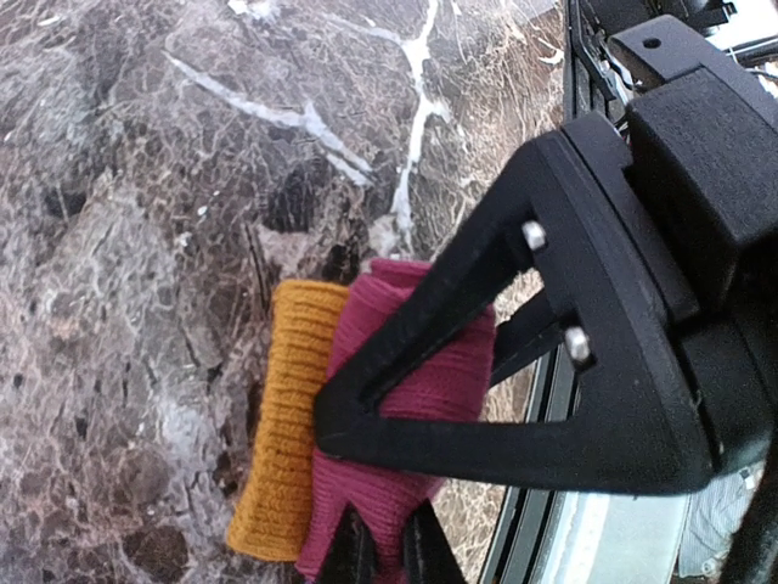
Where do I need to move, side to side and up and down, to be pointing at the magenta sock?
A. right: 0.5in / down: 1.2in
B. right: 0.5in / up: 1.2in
B
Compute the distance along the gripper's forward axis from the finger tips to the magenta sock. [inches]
0.3in
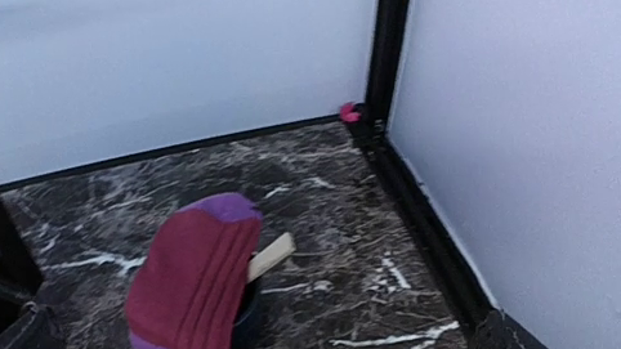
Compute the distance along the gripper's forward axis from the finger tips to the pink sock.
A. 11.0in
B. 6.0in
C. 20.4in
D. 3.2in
B
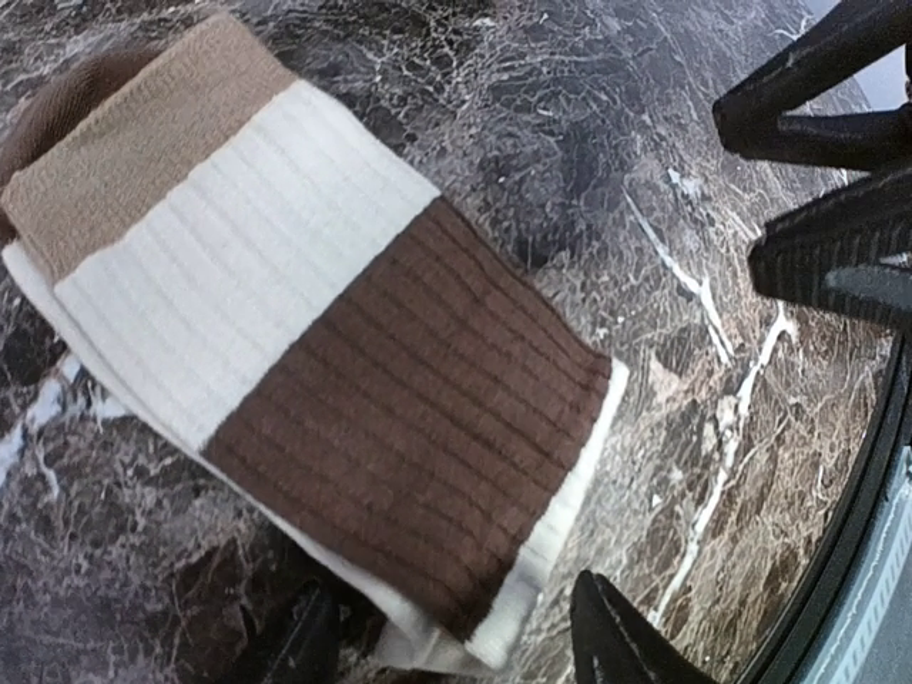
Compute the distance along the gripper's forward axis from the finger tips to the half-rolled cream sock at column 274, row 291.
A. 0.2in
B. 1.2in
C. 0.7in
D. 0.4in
B
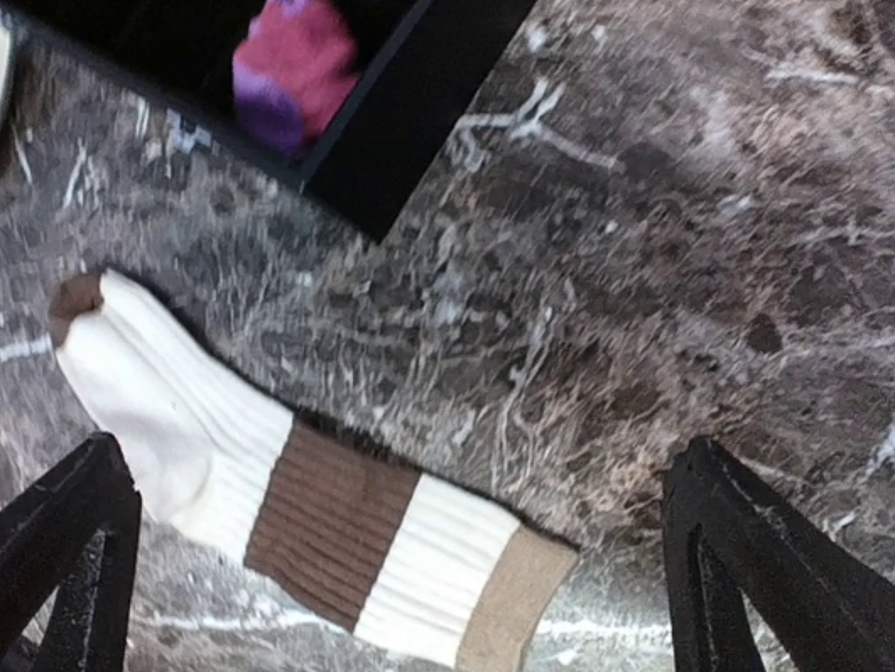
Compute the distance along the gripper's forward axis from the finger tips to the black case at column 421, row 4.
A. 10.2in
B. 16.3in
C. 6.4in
C
